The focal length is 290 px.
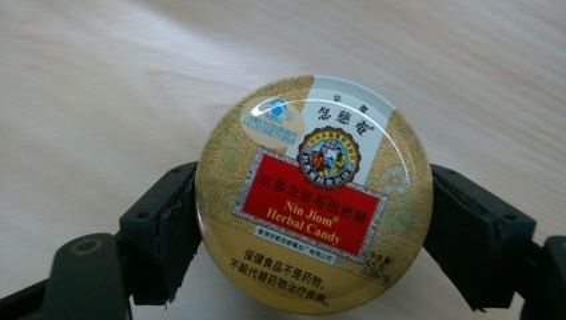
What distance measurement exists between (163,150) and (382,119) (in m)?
0.090

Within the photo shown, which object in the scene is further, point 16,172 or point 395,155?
point 16,172

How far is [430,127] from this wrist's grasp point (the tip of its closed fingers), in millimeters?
62

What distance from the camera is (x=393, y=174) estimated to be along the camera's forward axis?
0.076 meters

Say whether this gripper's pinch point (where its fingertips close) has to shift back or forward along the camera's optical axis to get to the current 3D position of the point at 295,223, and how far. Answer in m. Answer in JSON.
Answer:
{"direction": "back", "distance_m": 0.036}

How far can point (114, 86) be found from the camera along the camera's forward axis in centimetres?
12.3

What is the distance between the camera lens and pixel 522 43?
13.1 cm

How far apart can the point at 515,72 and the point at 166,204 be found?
0.509ft

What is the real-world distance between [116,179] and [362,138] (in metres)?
0.103

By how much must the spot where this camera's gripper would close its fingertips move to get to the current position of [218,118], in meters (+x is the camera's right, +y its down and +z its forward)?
(-0.036, -0.024, 0.012)

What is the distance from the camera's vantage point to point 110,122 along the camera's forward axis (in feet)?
0.403

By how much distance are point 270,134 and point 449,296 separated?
0.373 feet

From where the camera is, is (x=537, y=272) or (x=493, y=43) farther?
(x=493, y=43)

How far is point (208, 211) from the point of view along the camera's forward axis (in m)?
0.077

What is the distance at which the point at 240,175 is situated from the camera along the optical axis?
0.077 m

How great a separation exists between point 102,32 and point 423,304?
0.183 meters

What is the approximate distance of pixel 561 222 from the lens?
0.128 metres

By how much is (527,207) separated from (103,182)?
0.185 meters

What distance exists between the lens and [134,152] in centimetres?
12.3

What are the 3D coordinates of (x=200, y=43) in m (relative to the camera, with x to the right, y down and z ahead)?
(-0.035, -0.050, 0.125)

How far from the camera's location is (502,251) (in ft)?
0.209

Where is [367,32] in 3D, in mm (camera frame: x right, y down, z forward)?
(38, -57, 129)

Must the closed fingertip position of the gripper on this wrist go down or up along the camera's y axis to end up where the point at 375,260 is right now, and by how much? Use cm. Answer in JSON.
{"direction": "down", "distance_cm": 2.0}

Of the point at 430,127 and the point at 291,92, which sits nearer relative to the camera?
the point at 291,92

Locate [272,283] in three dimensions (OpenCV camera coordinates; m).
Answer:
(-0.003, 0.033, 0.076)
